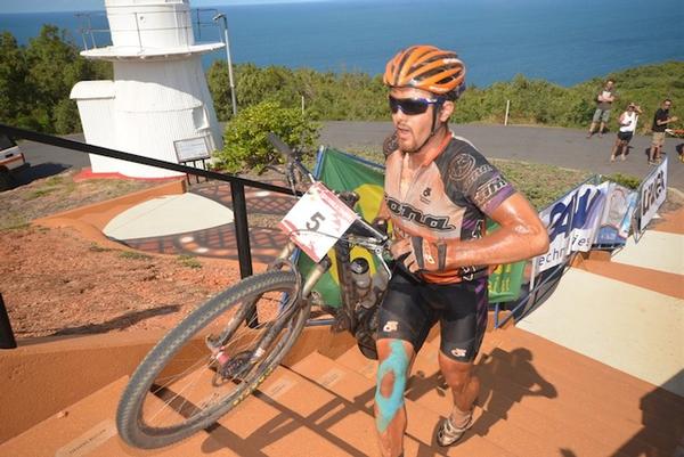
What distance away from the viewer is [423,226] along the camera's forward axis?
2.98 meters

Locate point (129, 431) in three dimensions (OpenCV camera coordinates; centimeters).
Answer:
(-109, 104, 246)

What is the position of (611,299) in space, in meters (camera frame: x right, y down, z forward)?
(4.70, 1.23, 8.34)

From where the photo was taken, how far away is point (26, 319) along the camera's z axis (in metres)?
5.55

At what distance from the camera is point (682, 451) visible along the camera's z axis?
341cm

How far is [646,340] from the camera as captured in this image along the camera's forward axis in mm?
7148

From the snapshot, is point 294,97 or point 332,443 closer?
point 332,443

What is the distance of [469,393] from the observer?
341cm

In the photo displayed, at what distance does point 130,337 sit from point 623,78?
67820 mm

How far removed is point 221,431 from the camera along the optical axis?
10.4ft

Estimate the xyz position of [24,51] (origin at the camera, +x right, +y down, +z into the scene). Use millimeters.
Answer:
(-24952, -13887, 37625)

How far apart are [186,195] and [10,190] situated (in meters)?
8.29

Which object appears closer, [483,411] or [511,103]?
[483,411]

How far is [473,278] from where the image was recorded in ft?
10.2

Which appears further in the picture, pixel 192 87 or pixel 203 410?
pixel 192 87

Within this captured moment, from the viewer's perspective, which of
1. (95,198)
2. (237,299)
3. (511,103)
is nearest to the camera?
(237,299)

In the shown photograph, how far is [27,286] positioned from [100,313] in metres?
2.11

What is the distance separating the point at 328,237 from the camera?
285 centimetres

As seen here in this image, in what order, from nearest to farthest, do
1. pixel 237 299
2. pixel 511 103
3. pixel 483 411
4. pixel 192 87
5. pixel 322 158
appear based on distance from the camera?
pixel 237 299
pixel 483 411
pixel 322 158
pixel 192 87
pixel 511 103

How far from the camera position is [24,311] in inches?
229

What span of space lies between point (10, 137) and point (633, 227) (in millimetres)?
12415

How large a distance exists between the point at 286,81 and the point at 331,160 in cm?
4126

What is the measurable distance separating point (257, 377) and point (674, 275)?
9.83m
